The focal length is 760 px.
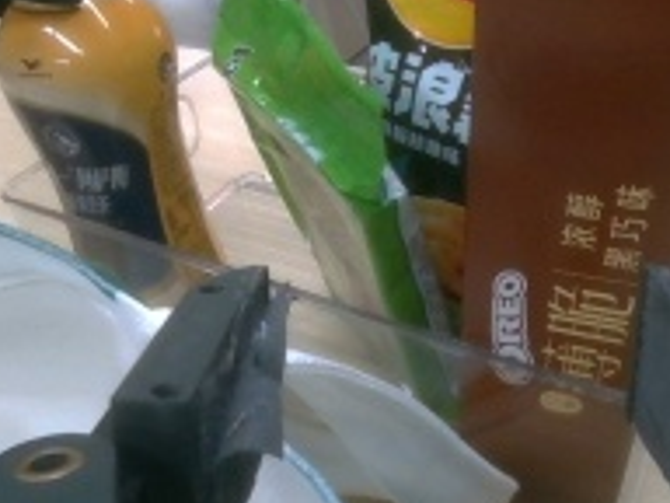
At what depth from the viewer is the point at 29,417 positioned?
10.93 inches

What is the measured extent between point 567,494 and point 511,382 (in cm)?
5.5

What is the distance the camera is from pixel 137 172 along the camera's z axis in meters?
0.27

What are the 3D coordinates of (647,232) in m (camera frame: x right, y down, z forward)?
(0.073, -0.004, 0.172)

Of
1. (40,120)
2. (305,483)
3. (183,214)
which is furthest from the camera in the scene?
(183,214)

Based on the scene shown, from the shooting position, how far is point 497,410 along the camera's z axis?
0.23 meters

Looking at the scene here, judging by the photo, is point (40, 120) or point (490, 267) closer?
point (490, 267)

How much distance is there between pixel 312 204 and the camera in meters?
0.23

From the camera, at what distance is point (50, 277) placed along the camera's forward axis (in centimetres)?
17.4

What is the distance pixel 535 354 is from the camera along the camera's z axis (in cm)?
20.8

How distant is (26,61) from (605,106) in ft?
0.57

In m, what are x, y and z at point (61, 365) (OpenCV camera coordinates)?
(-0.089, 0.037, 0.255)

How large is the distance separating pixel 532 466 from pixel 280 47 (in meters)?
0.15

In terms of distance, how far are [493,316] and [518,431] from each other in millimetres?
47

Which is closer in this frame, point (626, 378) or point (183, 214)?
point (626, 378)

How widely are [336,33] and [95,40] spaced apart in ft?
5.36

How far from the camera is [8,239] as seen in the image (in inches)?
6.49

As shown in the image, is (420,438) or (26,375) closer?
(420,438)

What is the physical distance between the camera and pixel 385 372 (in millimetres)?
244

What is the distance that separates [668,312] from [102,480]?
6.4 centimetres

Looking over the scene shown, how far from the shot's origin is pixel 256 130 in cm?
25.0

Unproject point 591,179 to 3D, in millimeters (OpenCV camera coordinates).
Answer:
(58, -16, 170)

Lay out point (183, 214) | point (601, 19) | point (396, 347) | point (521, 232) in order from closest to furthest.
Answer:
point (601, 19) → point (521, 232) → point (396, 347) → point (183, 214)
